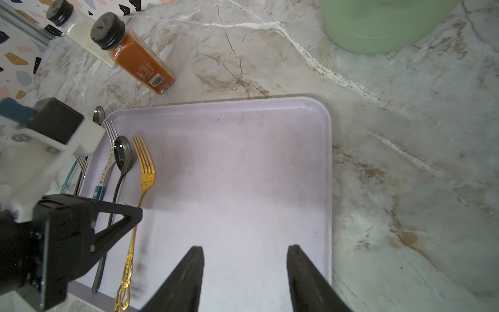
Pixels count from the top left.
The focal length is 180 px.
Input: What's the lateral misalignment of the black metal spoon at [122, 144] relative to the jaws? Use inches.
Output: left 7.6 in
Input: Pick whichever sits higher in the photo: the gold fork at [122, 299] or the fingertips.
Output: the fingertips
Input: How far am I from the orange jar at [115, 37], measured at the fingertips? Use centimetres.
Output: 28.0 cm
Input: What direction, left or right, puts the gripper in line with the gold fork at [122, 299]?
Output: left
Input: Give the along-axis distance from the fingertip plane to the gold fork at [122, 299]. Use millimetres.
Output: 60 mm
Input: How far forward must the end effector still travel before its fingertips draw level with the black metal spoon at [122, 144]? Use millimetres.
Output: 185 mm
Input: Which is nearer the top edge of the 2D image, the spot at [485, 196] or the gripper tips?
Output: the spot at [485, 196]
